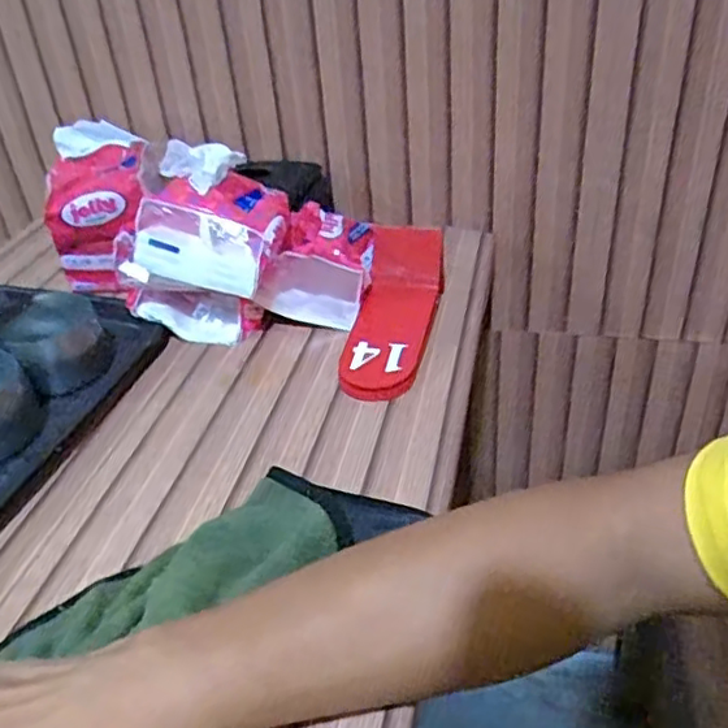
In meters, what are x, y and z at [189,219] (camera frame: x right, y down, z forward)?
(-0.137, -0.114, 0.572)

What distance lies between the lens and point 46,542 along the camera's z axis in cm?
46.5

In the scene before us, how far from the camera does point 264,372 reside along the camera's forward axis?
0.58m

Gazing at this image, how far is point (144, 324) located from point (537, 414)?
48.6cm

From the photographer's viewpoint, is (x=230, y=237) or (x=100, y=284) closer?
(x=230, y=237)

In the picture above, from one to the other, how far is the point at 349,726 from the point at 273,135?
59.1cm

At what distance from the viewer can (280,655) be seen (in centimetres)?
31.2

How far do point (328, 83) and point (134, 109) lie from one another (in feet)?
0.73

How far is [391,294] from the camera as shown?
634 mm

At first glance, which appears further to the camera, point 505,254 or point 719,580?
point 505,254

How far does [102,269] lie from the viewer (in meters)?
0.70

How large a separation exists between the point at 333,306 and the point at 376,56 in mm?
258

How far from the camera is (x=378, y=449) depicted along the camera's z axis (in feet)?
1.64

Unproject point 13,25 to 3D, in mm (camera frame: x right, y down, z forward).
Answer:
(-366, -354, 763)

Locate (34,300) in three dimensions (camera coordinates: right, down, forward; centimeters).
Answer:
(-27.6, -5.3, 61.2)

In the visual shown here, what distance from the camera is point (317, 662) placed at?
0.32m

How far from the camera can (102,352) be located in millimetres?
599

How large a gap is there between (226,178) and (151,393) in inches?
7.37

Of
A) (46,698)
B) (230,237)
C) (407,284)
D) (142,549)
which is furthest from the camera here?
(407,284)

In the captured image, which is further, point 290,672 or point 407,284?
point 407,284

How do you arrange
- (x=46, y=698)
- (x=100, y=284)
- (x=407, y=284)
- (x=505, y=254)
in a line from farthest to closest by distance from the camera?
(x=505, y=254) > (x=100, y=284) > (x=407, y=284) > (x=46, y=698)

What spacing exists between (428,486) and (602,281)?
1.388ft

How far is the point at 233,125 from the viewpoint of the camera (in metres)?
0.77
